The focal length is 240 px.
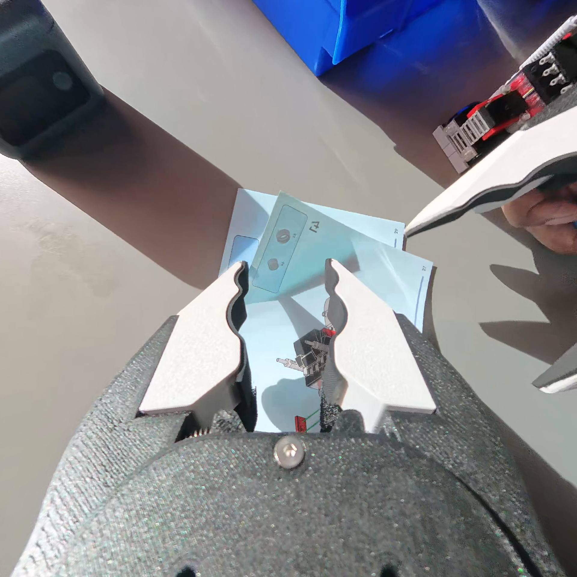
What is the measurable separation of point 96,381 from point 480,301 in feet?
0.87

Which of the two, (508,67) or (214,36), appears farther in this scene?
(508,67)

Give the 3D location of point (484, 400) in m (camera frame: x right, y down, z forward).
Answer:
(0.137, 0.078, 0.169)

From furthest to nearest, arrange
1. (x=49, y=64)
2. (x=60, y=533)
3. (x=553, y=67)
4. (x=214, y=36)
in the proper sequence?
(x=214, y=36), (x=553, y=67), (x=49, y=64), (x=60, y=533)

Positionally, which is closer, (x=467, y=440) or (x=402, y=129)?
(x=467, y=440)

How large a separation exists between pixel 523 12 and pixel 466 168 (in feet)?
0.61

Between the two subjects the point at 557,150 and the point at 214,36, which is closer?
the point at 557,150

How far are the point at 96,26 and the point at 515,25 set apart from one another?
1.173 ft

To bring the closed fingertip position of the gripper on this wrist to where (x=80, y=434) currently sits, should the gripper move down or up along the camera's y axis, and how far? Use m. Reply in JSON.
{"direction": "down", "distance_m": 0.050}

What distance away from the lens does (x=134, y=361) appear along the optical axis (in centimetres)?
7.6

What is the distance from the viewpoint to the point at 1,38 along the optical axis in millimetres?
116

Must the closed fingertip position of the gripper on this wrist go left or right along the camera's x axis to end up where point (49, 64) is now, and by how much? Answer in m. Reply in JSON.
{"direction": "left", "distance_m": 0.132}

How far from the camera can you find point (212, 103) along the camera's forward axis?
182mm

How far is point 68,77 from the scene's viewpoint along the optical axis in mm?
144

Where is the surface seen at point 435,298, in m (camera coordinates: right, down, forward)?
(0.107, 0.007, 0.177)

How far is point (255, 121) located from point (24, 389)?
0.23m

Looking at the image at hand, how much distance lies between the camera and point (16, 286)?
0.492ft

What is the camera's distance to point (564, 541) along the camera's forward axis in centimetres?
16.0

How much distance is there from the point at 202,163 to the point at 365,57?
0.16 metres

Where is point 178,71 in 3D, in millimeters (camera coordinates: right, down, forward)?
(-83, -164, 183)

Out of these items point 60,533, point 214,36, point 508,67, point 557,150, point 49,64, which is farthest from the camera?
point 508,67

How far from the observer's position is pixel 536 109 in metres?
0.17

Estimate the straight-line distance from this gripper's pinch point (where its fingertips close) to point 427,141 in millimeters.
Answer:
158

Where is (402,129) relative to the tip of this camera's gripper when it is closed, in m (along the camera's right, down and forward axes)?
(0.092, -0.111, 0.043)

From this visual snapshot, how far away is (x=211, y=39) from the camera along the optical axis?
19.0 centimetres

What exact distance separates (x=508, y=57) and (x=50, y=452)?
0.46 meters

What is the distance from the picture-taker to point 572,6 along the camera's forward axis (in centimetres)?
23.3
